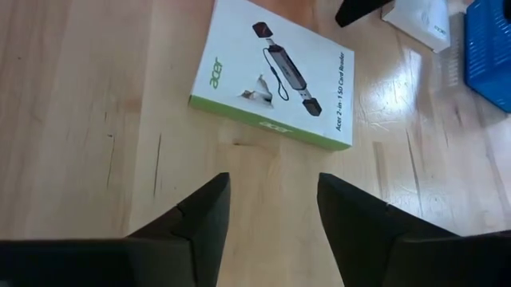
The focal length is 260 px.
[INFO] closer object to fingertips the white box located at (419, 16) vs the blue basket located at (487, 24): white box
